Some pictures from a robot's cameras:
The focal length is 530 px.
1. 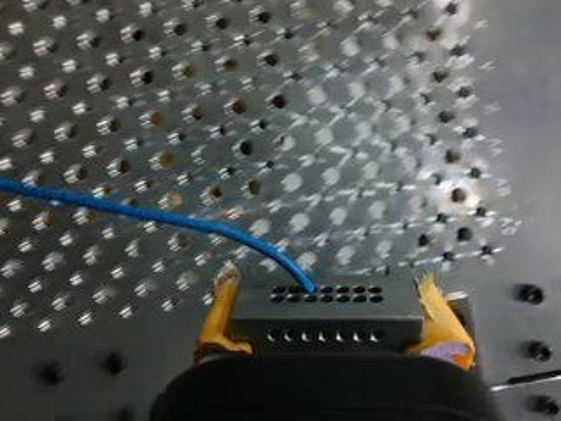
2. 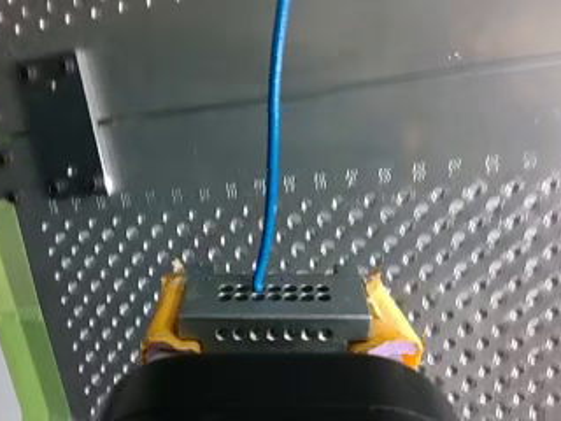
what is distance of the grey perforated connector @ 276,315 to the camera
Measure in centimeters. Estimated at 11.1 cm.
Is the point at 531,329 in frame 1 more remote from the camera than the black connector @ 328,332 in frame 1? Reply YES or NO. YES.
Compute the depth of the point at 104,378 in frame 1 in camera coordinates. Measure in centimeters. Somewhere near 26.6 cm.
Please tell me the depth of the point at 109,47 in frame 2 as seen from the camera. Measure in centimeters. The camera is 34.3 cm from the point at 109,47 in frame 2.
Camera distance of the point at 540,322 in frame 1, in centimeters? 26.2 cm.
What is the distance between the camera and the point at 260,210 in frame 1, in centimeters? The depth is 25.9 cm.
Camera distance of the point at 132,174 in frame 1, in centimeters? About 25.8 cm.
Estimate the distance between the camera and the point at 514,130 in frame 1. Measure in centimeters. Somewhere near 25.6 cm.
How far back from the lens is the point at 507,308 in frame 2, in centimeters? 32.8 cm.
